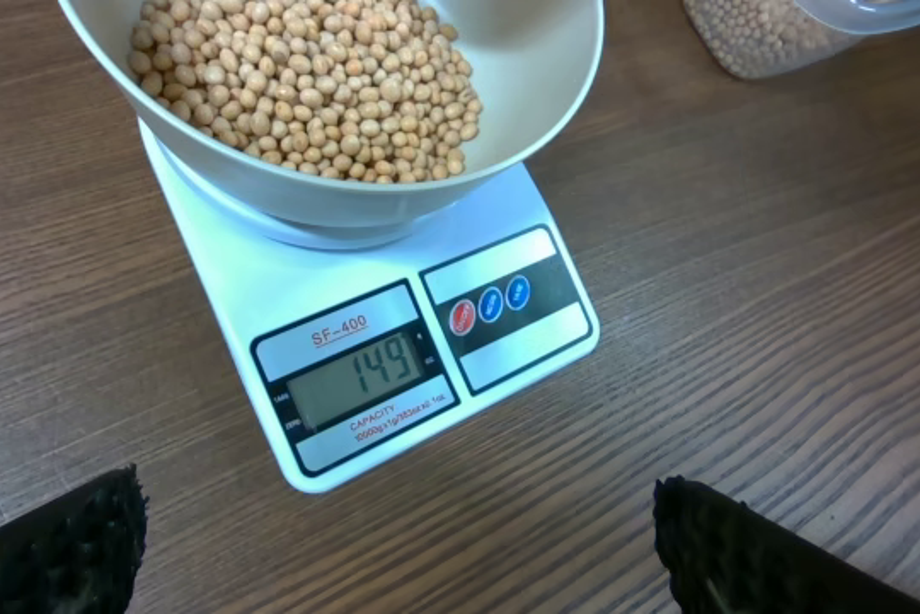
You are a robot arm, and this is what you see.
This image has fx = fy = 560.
Query: From the hand camera, give the bowl at 544,118's vertical offset from the gripper centerline. Roughly is fine.
Result: up 5 cm
Query: what's the side-to-side gap from the fingers to the bowl at 544,118
Roughly is fine.
Result: right 4 cm
Query: So is the grey display at 358,376 left of the fingers, or right of them?
Result: left
Query: How far must you still advance to be level with the bowl at 544,118? Roughly is fine.
Result: about 12 cm
Query: How should the TCP move, along its own three axes, to reach the scale at 217,239? Roughly is fine.
Result: left 7 cm, then up 0 cm, then forward 13 cm
